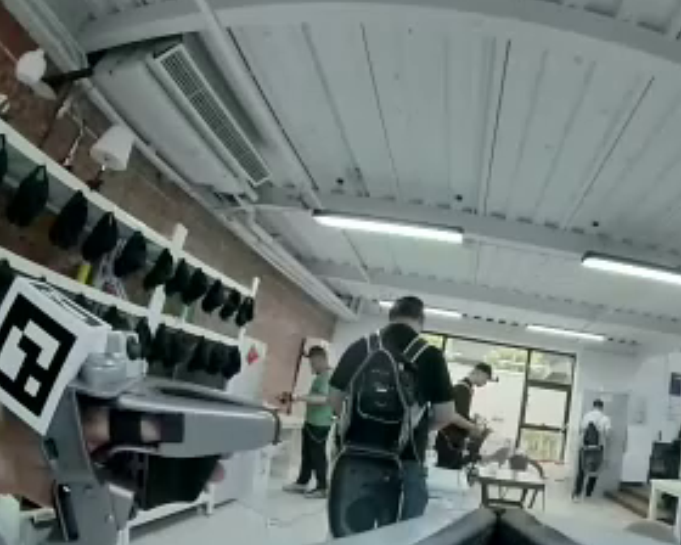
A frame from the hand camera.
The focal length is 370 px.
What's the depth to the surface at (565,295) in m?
4.08 metres
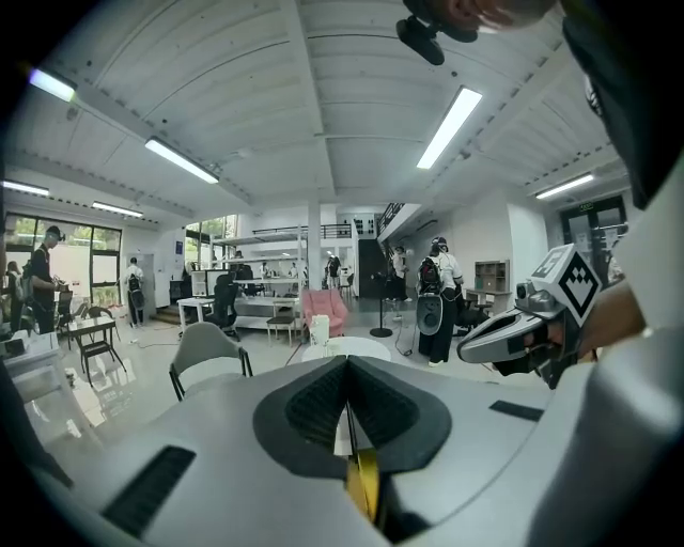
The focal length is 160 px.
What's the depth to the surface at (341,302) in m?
2.60 metres
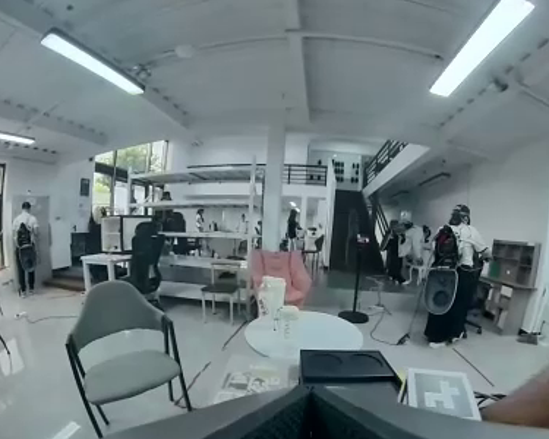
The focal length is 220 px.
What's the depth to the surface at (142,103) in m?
2.81 metres
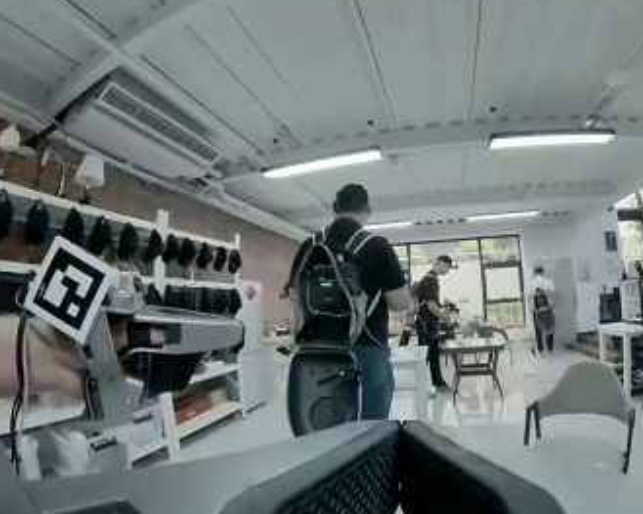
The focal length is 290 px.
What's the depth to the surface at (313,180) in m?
4.17 metres
